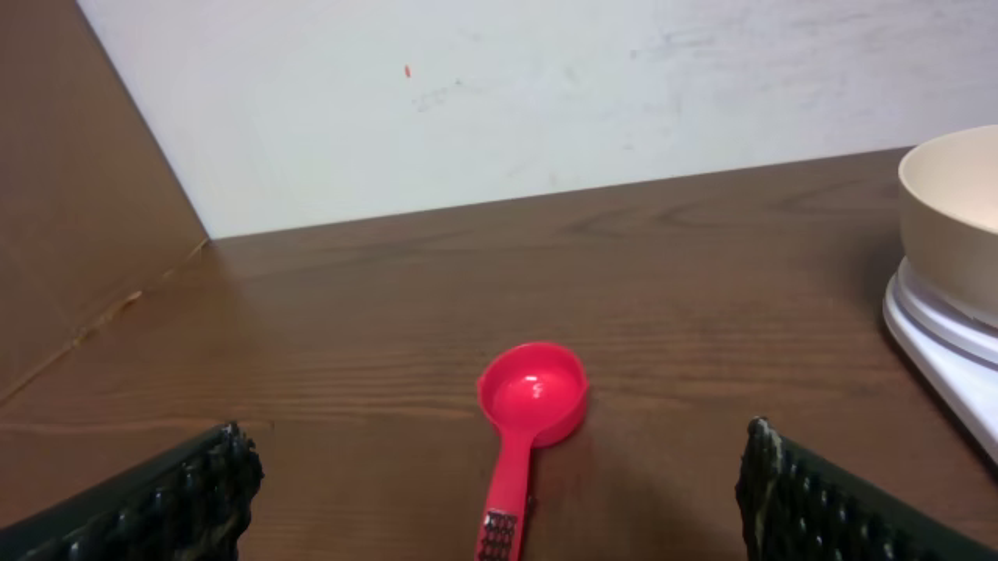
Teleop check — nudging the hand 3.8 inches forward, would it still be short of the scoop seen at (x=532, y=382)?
yes
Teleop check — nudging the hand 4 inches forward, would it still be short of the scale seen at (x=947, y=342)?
yes
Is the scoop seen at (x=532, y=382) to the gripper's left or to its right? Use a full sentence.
For alignment with the scoop seen at (x=532, y=382), the direction of travel is right.
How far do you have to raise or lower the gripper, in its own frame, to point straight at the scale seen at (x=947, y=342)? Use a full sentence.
The gripper's vertical error to the scale seen at (x=947, y=342), expressed in its own frame, is 3.0 inches down.
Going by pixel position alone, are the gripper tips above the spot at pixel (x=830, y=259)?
No.
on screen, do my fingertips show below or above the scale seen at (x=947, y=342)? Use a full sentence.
The fingertips appear below the scale seen at (x=947, y=342) in the photo.
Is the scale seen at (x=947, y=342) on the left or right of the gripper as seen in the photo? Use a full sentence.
The side of the gripper that the scale seen at (x=947, y=342) is on is the right.
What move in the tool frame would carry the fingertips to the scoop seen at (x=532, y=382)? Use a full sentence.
Using the gripper's own axes, the move from the fingertips to the scoop seen at (x=532, y=382) is 0.7 inches right, 5.2 inches down and 7.7 inches forward.
